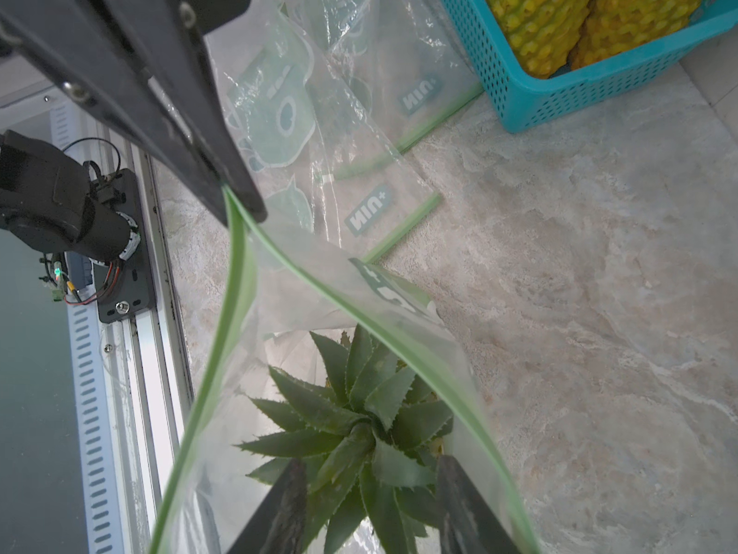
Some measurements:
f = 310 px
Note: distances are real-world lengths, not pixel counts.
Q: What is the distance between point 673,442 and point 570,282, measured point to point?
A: roughly 17.6 centimetres
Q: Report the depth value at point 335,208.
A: roughly 40.4 centimetres
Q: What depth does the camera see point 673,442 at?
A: roughly 30.6 centimetres
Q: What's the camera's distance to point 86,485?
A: roughly 35.6 centimetres
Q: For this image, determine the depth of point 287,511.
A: roughly 7.0 centimetres
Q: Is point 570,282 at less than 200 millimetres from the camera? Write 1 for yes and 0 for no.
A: 0
